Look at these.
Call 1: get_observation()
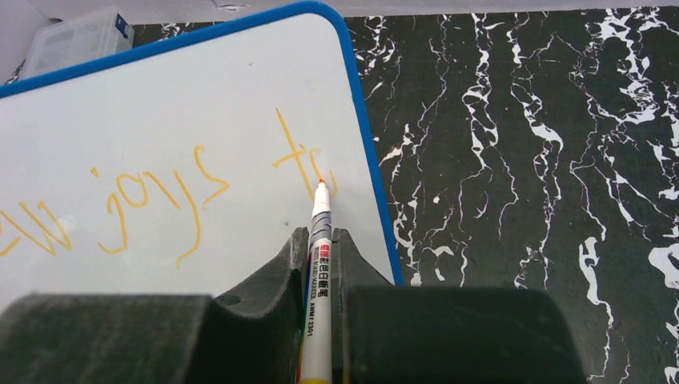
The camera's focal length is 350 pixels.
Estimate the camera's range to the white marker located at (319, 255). approx. 118 mm
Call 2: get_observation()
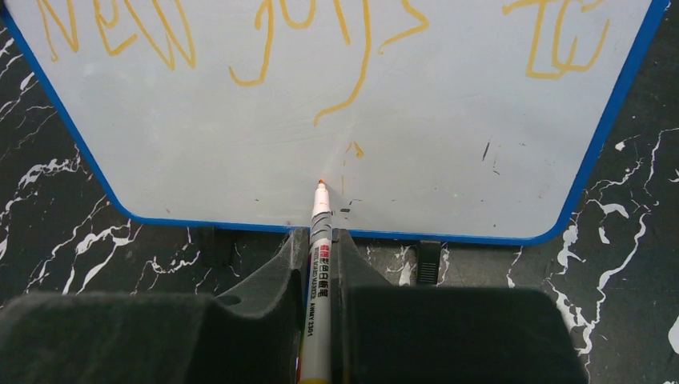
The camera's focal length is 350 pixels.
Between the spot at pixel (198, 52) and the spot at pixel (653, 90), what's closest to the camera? the spot at pixel (198, 52)
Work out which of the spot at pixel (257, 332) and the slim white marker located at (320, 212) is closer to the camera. the spot at pixel (257, 332)
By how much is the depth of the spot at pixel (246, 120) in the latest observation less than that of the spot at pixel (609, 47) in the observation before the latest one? 157 mm
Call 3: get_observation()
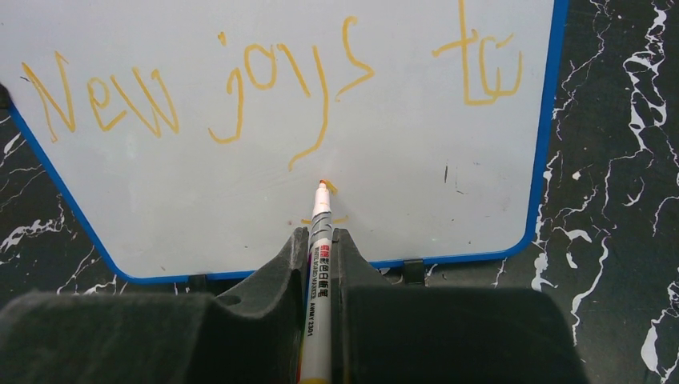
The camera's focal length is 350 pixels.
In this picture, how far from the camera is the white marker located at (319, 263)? approx. 115 mm
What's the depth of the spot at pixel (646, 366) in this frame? approx. 208 mm
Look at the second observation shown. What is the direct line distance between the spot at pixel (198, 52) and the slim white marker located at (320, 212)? approx. 100 mm
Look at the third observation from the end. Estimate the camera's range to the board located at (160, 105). approx. 185 mm
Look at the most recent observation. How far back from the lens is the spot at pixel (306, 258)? approx. 113 mm
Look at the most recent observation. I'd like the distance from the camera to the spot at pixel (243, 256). approx. 238 mm
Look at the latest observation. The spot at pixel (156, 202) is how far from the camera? approx. 218 mm
